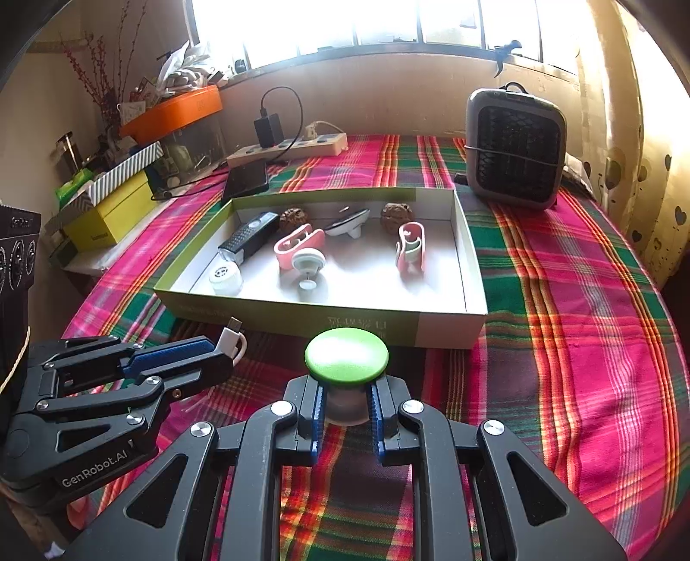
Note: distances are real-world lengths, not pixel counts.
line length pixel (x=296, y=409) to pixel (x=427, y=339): 95 mm
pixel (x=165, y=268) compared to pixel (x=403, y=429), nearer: pixel (x=403, y=429)
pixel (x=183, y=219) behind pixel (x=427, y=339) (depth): 207 mm
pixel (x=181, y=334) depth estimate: 193 mm
